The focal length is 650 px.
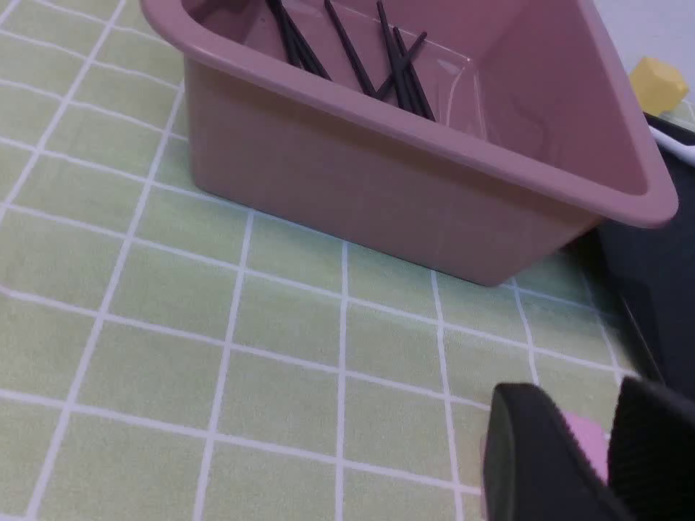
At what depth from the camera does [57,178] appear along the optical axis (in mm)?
275

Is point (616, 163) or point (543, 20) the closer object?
point (616, 163)

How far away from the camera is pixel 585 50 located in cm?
36.7

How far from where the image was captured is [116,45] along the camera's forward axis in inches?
13.78

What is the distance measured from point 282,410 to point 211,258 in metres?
0.07

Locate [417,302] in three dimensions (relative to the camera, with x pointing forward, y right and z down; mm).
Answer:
(308, 33, 20)

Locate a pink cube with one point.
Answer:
(583,434)

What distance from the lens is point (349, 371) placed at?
0.27 metres

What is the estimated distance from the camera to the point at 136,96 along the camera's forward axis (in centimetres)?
32.8

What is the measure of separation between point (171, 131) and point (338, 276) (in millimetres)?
111

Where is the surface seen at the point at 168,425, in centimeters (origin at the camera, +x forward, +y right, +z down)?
(22.2, -6.1, 5.7)

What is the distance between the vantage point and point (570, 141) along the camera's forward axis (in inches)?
13.50

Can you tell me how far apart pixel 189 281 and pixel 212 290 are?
0.033ft

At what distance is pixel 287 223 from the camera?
309 mm

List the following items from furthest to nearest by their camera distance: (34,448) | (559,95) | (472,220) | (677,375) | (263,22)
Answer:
1. (263,22)
2. (559,95)
3. (677,375)
4. (472,220)
5. (34,448)

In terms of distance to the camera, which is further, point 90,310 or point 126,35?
point 126,35

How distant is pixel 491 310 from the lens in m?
0.32

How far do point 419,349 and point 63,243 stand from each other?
15.4 cm
